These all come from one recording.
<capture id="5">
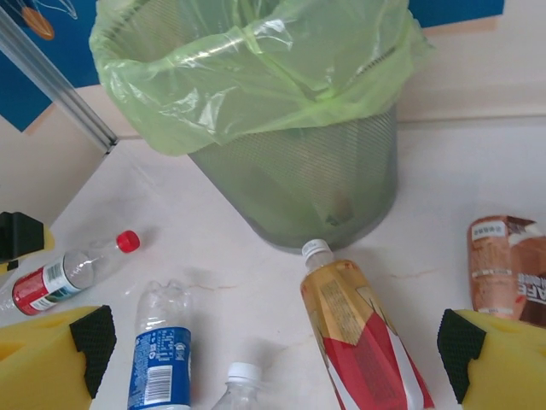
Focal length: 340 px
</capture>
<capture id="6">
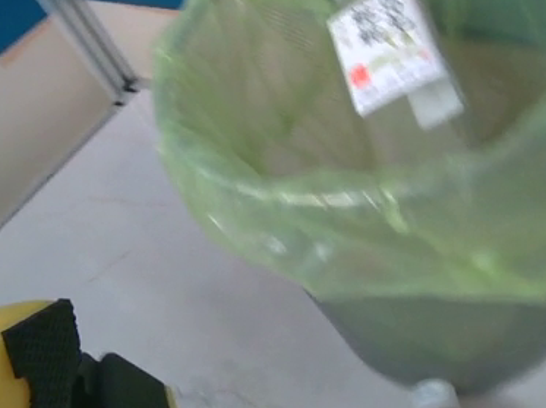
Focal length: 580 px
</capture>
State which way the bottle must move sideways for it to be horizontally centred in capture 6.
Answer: left
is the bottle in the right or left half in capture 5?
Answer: left
